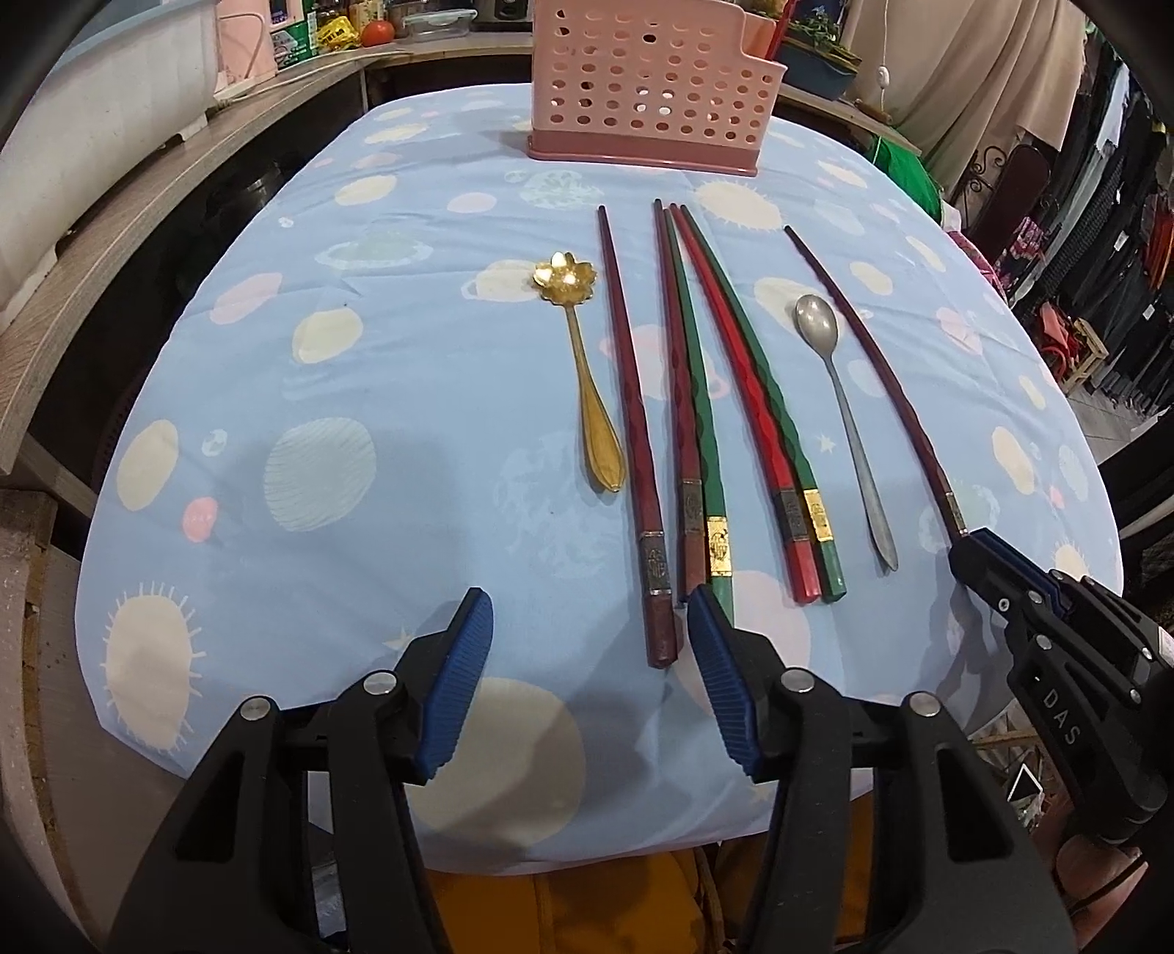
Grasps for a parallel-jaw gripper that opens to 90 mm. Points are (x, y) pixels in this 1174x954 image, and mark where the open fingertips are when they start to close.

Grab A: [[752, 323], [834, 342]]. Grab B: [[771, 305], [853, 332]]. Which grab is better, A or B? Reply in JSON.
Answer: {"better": "B", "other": "slips"}

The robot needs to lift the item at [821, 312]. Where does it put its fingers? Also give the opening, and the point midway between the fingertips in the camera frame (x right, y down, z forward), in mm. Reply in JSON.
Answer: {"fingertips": [[776, 311], [850, 330]], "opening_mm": 46, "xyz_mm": [114, -78, 197]}

